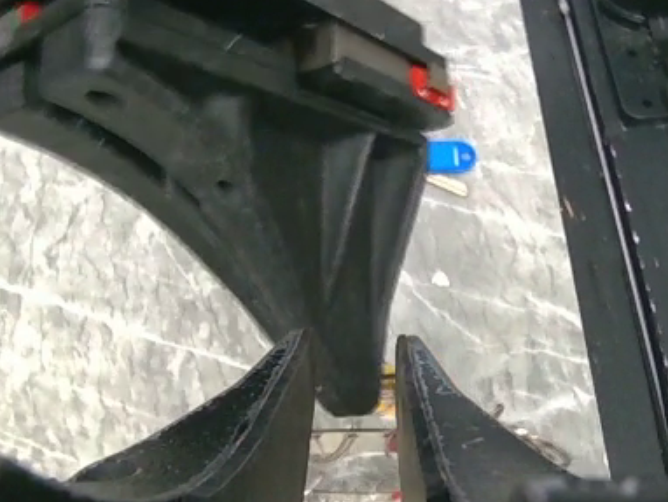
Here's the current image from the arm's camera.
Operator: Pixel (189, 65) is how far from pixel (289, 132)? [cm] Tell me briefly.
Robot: 3.9 centimetres or so.
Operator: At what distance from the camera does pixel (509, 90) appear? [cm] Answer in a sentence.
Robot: It's about 43.1 centimetres away.
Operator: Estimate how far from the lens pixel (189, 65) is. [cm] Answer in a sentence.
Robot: The depth is 13.4 centimetres.
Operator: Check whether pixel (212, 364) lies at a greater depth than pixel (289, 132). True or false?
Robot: true
